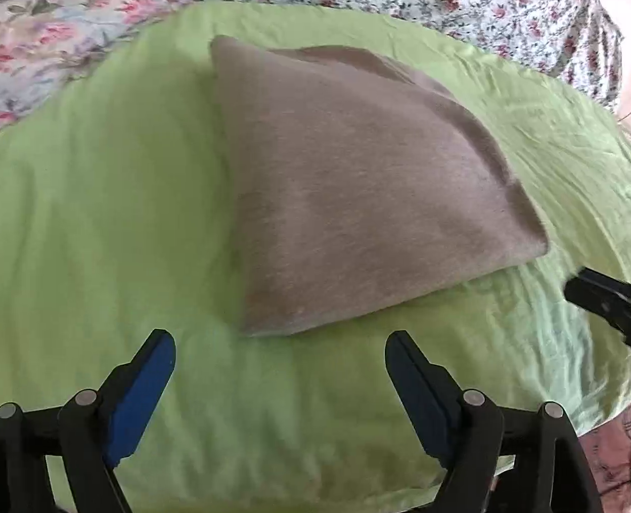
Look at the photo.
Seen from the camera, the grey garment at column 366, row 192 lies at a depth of 18.2 centimetres.
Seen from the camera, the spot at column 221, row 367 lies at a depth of 15.5 centimetres.
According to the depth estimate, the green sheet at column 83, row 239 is 17.7 centimetres from the camera.
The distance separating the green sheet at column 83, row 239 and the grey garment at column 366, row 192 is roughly 19.5 centimetres.
